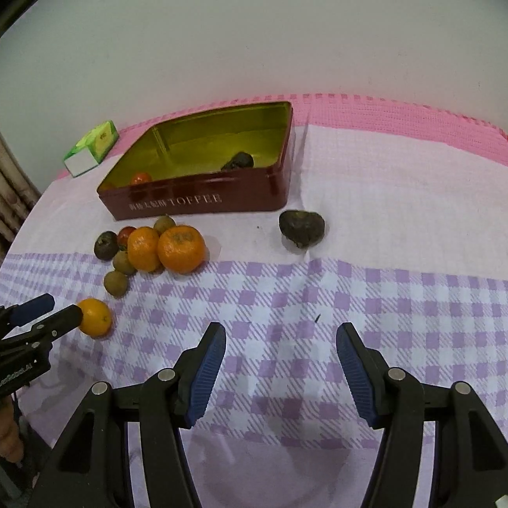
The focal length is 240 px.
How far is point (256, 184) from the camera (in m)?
0.204
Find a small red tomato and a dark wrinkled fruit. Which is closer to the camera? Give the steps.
Small red tomato: at (141, 177), depth ≈ 26.2 cm
Dark wrinkled fruit: at (304, 228), depth ≈ 18.2 cm
Depths: 18.2 < 26.2
Answer: dark wrinkled fruit
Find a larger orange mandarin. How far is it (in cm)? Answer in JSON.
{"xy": [180, 244], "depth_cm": 18.2}
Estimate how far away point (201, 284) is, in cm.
19.4
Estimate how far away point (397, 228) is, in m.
0.201
